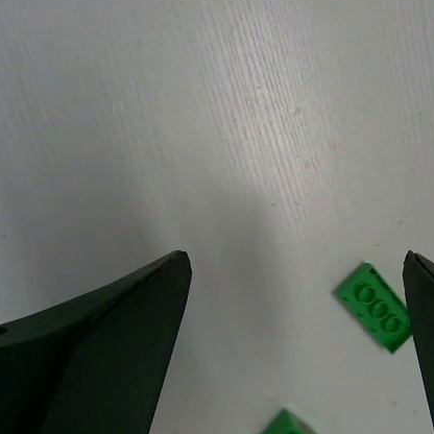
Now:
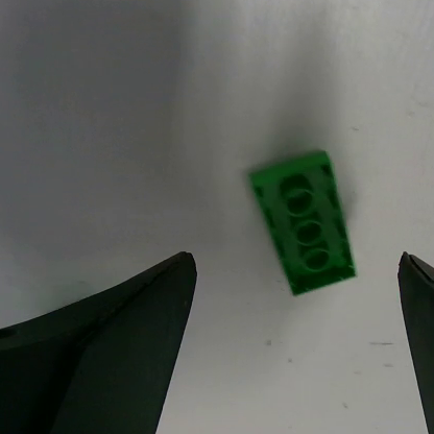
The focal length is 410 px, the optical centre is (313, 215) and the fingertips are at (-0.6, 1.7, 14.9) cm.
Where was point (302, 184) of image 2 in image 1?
[364, 285]
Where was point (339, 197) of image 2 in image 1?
[387, 283]
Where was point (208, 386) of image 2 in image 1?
out of view
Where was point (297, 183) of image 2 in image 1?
[362, 285]
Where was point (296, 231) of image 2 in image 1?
[374, 313]
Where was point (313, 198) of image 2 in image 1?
[374, 290]
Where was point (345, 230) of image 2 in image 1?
[400, 299]
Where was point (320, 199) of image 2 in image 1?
[378, 289]
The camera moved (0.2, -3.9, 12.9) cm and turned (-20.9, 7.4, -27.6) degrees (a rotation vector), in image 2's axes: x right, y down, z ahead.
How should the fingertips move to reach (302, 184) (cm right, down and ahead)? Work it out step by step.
Match in image 1: (364, 285)
Lens distortion: small
Without the rotation = (364, 285) rotated by (20.9, -7.4, 27.6) degrees = (310, 142)
Disparity in y = 142 − 184 = -42 px
Pixels from centre = 142 − 215 = -73 px
Depth = (focal length × move down − pixels from centre × move ahead) / disparity = (410 × (-3.9) − (-73) × 12.9) / (-42) = (-1599 − (-941.7)) / (-42) = -657.3 / (-42) = 15.6 cm
Right of the camera = (x − centre x) × depth / focal length = (302 − 313) × 15.6 / 410 = -0.4 cm
Down from the camera = (y − centre y) × depth / focal length = (184 − 215) × 15.6 / 410 = -1.2 cm
Offset = (right, down, depth) − fingertips = (-0.4, -1.2, 15.6) − (-0.6, 1.7, 14.9) = (0.2, -2.9, 0.7) cm
Between the fingers? no
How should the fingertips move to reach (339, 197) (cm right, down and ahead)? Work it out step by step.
Match in image 1: (387, 283)
Lens distortion: small
Without the rotation = (387, 283) rotated by (20.9, -7.4, 27.6) degrees = (331, 151)
Disparity in y = 151 − 197 = -46 px
Pixels from centre = 151 − 215 = -64 px
Depth = (focal length × move down − pixels from centre × move ahead) / disparity = (410 × (-3.9) − (-64) × 12.9) / (-46) = (-1599 − (-825.6)) / (-46) = -773.4 / (-46) = 16.8 cm
Right of the camera = (x − centre x) × depth / focal length = (339 − 313) × 16.8 / 410 = 1.1 cm
Down from the camera = (y − centre y) × depth / focal length = (197 − 215) × 16.8 / 410 = -0.7 cm
Offset = (right, down, depth) − fingertips = (1.1, -0.7, 16.8) − (-0.6, 1.7, 14.9) = (1.7, -2.4, 1.9) cm
Between the fingers? no
